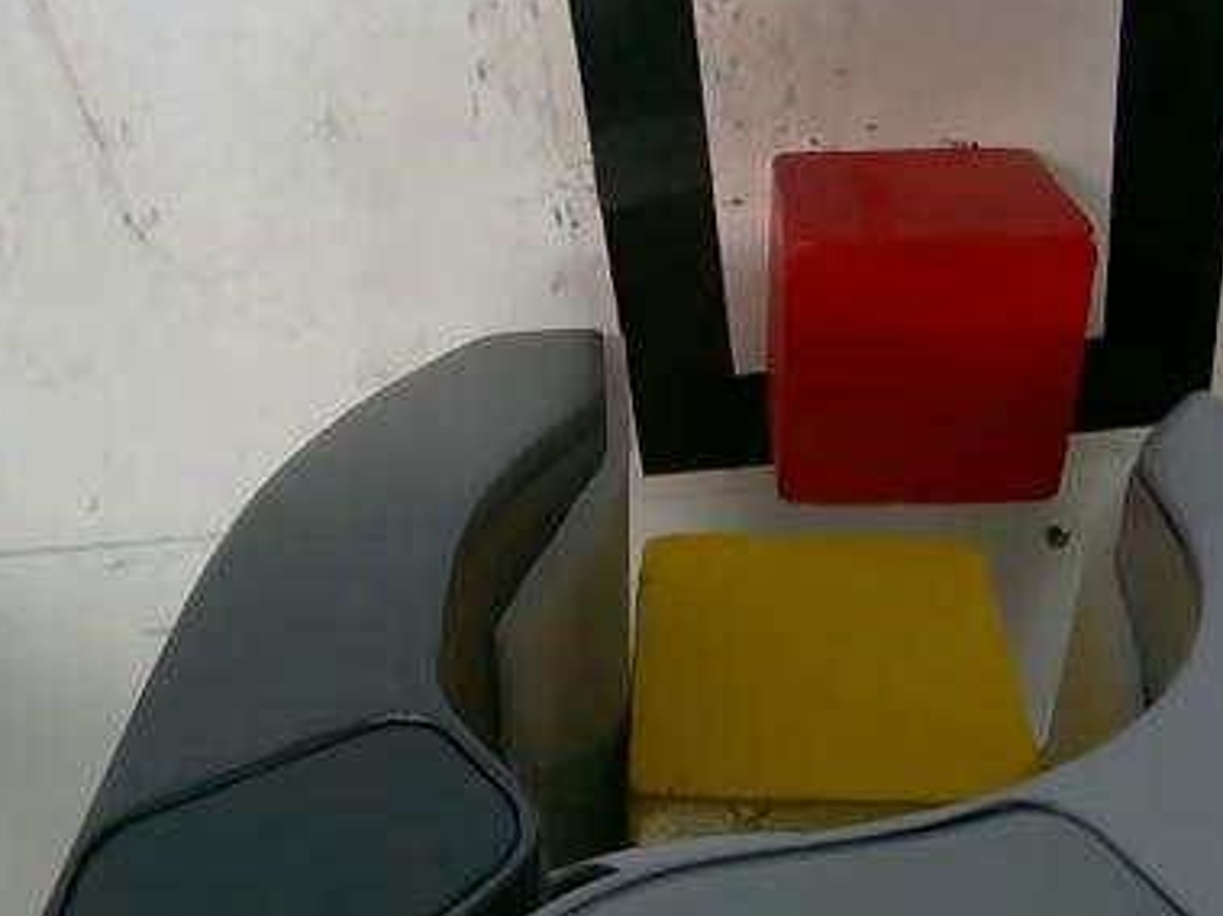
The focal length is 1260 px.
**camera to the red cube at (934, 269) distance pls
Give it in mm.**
Its depth is about 158mm.

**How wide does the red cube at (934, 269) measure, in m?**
Looks like 0.040m.

